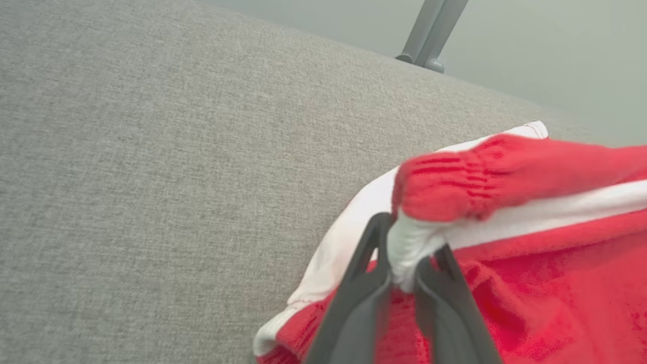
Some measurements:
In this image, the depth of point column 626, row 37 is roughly 60 cm.
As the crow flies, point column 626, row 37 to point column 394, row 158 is 66 cm.
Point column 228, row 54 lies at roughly 26 cm from the camera.
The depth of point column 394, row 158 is 23 cm.
